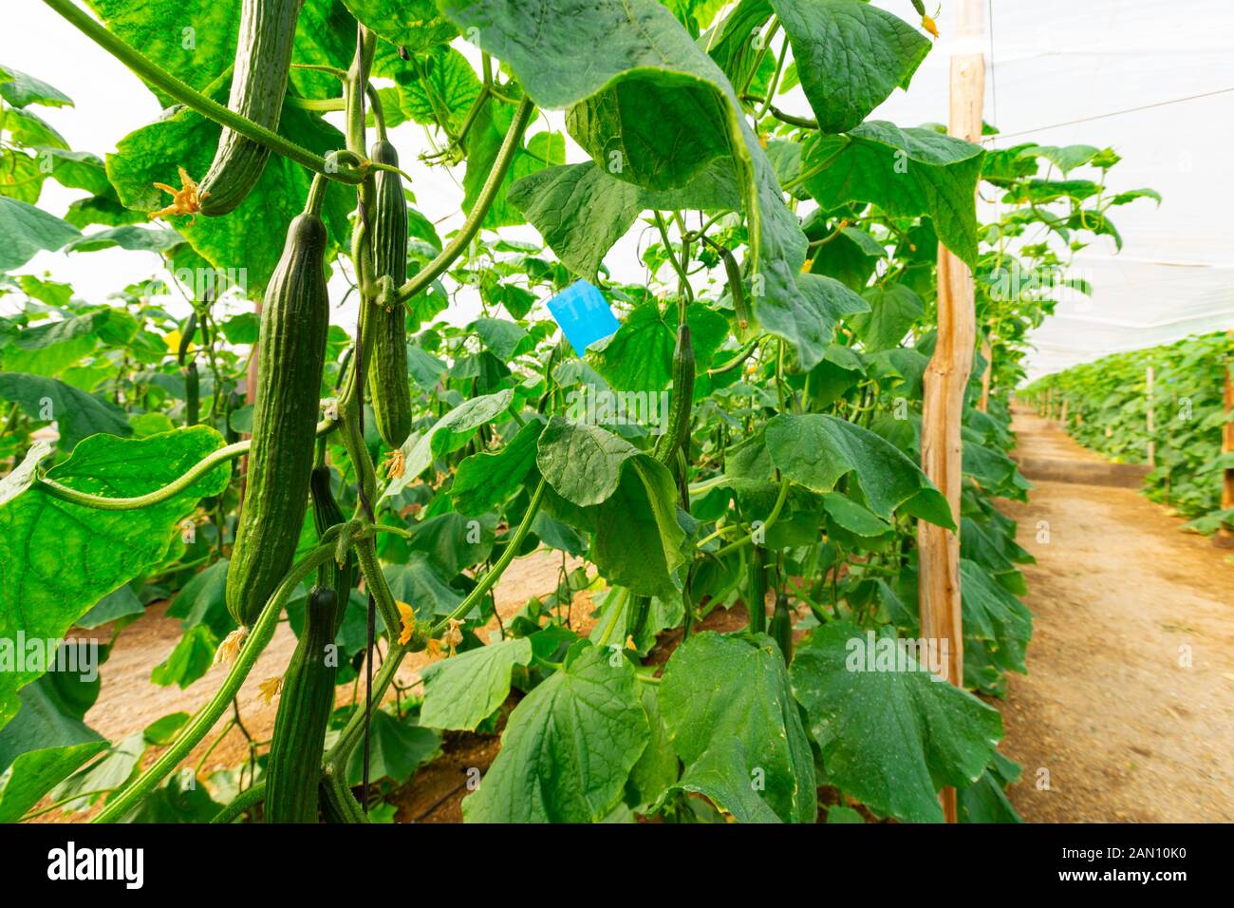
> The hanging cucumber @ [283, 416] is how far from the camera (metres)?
0.515 m.
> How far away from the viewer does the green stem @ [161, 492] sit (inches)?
Roughly 22.6 in from the viewpoint.
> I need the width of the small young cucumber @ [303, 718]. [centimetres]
Best guess: 3.9 cm.
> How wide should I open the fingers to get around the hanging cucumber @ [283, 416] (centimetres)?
That'd be about 4.5 cm.
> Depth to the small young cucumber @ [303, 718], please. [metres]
The camera is 0.571 m from the small young cucumber @ [303, 718].
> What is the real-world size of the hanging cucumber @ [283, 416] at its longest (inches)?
Roughly 12.5 in at its longest.
